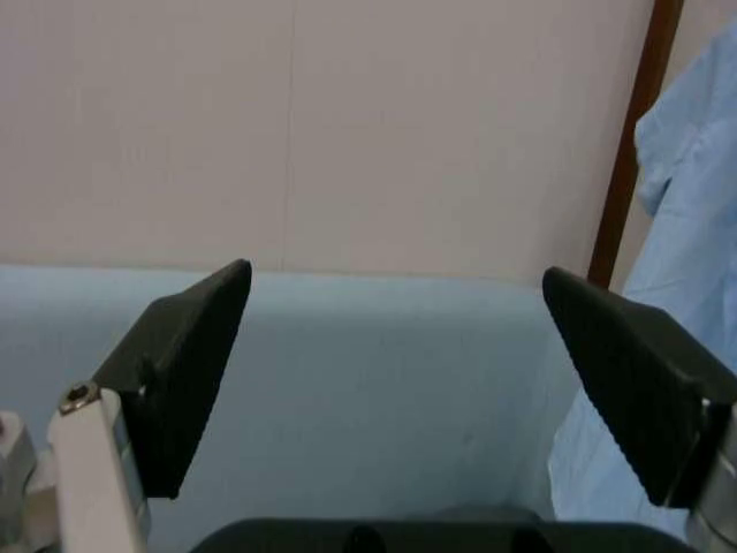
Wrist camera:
Prompt: Determine whether the surface at (441,175) is positioned at a distance of less than 200 cm from the camera. Return JSON.
Response: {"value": true}

Prompt: If I'm looking through this camera, how far away is the surface at (385,305), in cm? Return JSON.
Response: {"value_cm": 71.7}

Prompt: Could you tell me how far apart the surface at (449,142) and the surface at (385,305) really are, in cm? Return JSON.
Response: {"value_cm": 28.8}

Prompt: What depth would a depth sensor at the camera report for the surface at (101,256), in cm? Return JSON.
Response: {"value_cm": 65.1}

Prompt: From where this photo was taken, how far away is the surface at (316,139), in cm? Return JSON.
Response: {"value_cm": 70.0}

Prompt: What is the distance between the camera and the surface at (449,142), in cm? Return JSON.
Response: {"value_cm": 76.8}

Prompt: Estimate the camera's range to the surface at (327,74). Answer in cm. Return JSON.
Response: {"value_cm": 67.9}

Prompt: Find out if the surface at (432,144) is farther than 200 cm from the camera
Return JSON.
Response: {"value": false}

